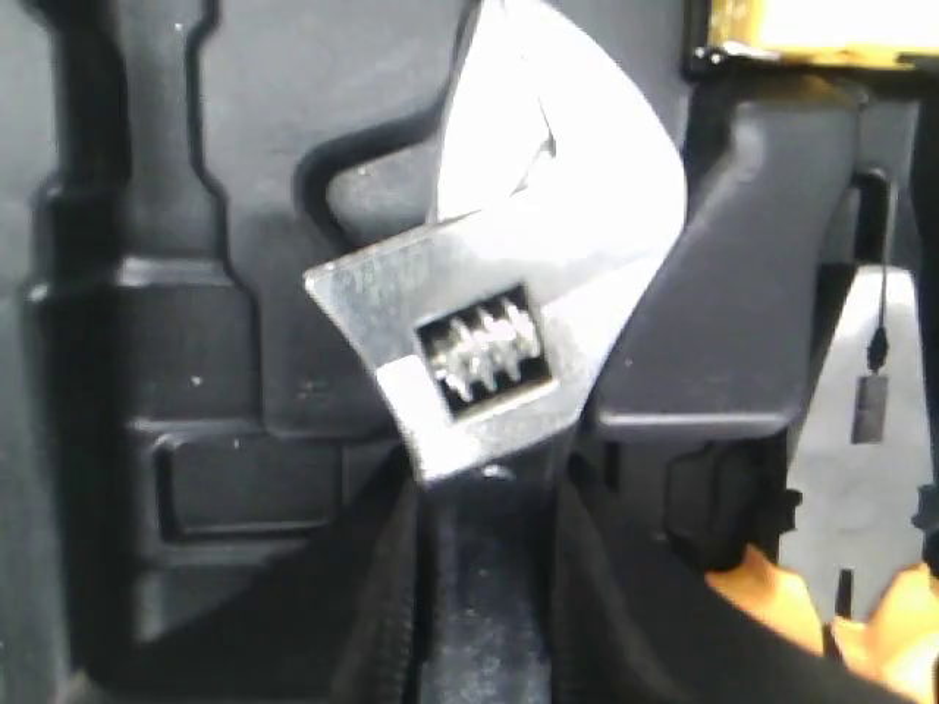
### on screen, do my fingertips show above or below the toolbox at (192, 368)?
The fingertips appear below the toolbox at (192, 368) in the image.

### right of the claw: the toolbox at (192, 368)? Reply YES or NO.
NO

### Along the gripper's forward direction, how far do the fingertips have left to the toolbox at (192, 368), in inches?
Approximately 0.3 in.

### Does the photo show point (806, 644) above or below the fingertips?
Point (806, 644) appears below the fingertips in the photo.

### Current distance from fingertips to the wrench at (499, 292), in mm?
Around 45 mm, I'd say.

